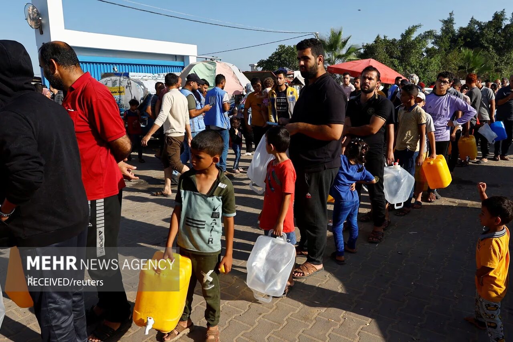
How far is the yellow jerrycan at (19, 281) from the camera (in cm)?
229.7
